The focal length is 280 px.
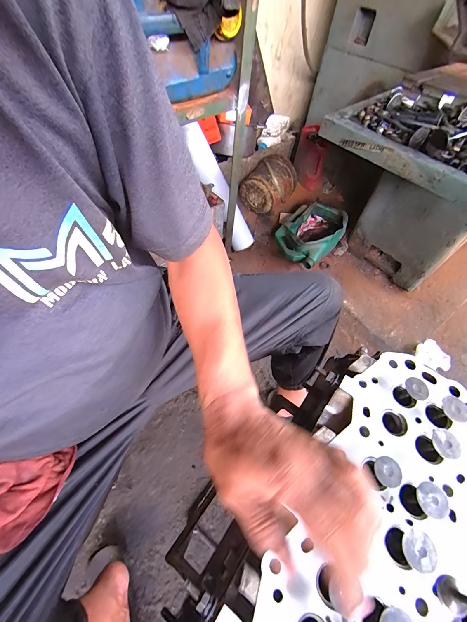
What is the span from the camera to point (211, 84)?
0.66m

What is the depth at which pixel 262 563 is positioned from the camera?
245mm

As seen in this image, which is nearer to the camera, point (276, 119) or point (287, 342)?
point (287, 342)

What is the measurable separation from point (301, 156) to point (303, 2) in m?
0.53

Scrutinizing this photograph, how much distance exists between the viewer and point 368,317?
3.417 feet

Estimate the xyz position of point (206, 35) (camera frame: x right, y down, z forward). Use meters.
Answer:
(-0.055, -0.562, 0.567)

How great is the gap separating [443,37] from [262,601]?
1.55 m

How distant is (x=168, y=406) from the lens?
0.83 m

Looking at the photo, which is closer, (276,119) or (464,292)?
(464,292)

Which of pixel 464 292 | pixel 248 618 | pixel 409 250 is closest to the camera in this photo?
pixel 248 618

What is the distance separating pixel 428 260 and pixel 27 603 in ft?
3.95

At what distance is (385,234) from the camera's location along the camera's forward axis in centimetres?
103.1

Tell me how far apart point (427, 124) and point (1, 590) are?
94.8cm

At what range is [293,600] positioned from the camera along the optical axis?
0.23 m

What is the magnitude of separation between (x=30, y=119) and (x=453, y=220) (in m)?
1.05

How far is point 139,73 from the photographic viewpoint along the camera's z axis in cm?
19.5

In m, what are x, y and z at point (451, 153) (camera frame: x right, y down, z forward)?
(0.411, -0.297, 0.526)

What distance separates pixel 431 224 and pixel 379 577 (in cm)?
97.6

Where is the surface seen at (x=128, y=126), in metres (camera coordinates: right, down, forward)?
(-0.075, -0.132, 0.199)

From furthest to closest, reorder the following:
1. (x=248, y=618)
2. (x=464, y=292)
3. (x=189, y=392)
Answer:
(x=464, y=292)
(x=189, y=392)
(x=248, y=618)

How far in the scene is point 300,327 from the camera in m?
0.51

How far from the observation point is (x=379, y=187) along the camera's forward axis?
3.310ft

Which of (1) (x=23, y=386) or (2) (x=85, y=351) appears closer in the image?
(1) (x=23, y=386)
